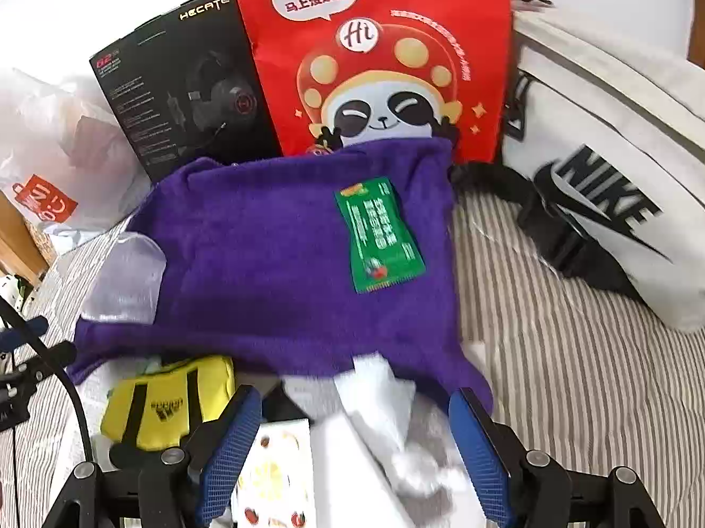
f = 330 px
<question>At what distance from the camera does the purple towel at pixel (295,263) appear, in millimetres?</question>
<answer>The purple towel at pixel (295,263) sits about 275 millimetres away.</answer>
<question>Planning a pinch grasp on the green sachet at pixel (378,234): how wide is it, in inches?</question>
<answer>Something like 1.9 inches.</answer>
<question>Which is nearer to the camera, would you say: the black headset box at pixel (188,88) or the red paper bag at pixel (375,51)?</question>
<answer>Closer: the red paper bag</answer>
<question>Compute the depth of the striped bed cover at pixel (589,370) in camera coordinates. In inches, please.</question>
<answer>Estimated at 7.6 inches.</answer>
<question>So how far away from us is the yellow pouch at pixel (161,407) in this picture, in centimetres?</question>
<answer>Close to 19.2 centimetres.</answer>
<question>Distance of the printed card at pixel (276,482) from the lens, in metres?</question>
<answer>Close to 0.153 metres.</answer>
